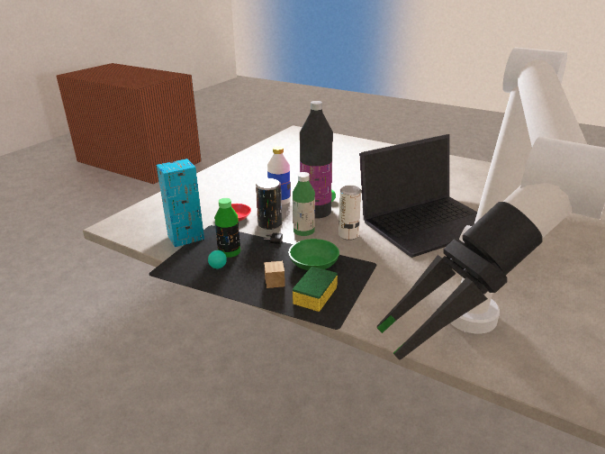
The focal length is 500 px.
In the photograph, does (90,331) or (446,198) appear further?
(90,331)

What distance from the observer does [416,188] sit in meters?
1.400

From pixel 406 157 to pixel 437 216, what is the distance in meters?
0.182

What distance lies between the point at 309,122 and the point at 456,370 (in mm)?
700

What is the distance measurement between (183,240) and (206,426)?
33.77 inches

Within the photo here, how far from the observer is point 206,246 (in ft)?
4.111

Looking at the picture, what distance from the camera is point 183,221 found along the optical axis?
1.229m

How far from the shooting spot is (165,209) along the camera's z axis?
123.9 centimetres

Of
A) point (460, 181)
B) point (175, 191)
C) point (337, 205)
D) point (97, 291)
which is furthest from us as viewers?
point (97, 291)

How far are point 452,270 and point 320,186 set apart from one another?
762 millimetres

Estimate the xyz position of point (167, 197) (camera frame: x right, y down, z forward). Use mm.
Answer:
(-319, -69, 1183)

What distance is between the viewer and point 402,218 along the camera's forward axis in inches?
53.16

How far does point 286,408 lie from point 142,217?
918mm

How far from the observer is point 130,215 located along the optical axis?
1.402 metres

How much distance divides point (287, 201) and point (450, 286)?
0.556 meters

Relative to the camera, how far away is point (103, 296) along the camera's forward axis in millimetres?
2448

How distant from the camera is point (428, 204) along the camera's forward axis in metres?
1.420

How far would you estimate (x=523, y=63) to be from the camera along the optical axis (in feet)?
2.750

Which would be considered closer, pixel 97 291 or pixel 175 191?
pixel 175 191

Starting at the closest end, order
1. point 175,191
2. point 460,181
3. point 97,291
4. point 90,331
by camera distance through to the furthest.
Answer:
point 175,191 < point 460,181 < point 90,331 < point 97,291

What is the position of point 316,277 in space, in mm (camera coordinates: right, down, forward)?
(30, 108, 1061)

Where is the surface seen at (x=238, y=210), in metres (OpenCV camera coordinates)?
(-0.182, -0.047, 1.408)

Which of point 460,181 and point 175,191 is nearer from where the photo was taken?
point 175,191
